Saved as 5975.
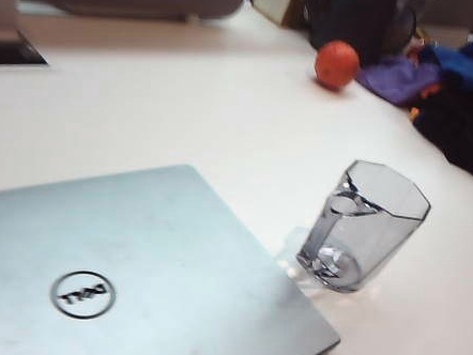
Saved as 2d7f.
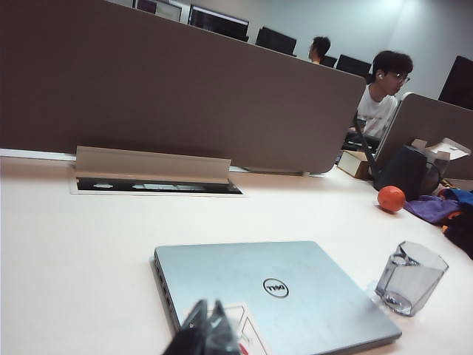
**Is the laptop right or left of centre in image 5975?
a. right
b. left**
b

